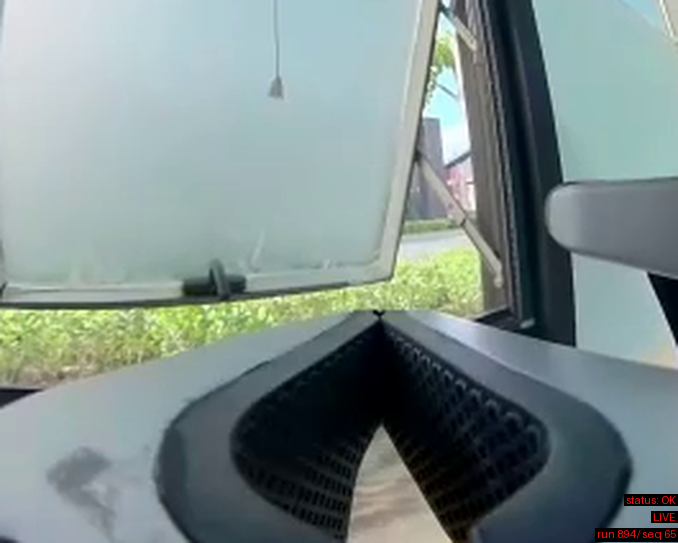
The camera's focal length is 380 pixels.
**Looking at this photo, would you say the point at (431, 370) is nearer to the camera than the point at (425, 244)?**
yes

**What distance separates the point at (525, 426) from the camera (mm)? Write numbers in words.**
sixty-seven millimetres

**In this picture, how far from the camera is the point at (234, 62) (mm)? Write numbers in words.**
five hundred eighty-six millimetres

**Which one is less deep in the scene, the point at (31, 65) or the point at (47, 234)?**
the point at (31, 65)

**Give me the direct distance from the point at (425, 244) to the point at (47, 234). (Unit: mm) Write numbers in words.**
seven hundred twenty-eight millimetres

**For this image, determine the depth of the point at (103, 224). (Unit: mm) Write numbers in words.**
six hundred thirty-two millimetres

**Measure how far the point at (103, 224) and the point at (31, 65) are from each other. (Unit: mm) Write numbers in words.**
two hundred eighty-seven millimetres

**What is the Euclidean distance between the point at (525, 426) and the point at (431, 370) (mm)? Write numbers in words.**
twenty-nine millimetres

